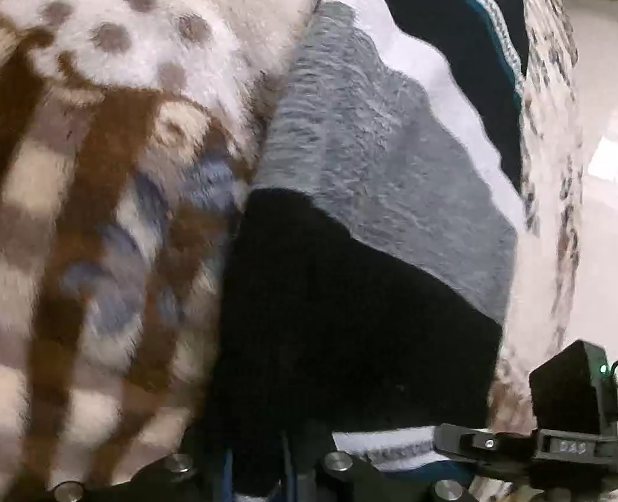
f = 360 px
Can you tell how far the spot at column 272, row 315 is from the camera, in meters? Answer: Around 0.107 m.
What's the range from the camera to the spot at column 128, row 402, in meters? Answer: Around 0.083 m.
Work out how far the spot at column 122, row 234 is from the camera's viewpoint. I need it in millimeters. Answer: Around 83 mm.
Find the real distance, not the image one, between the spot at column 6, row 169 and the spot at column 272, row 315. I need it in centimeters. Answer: Around 8.6 cm.
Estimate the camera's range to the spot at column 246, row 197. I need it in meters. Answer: Around 0.110 m.
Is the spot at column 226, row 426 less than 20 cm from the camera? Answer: Yes.
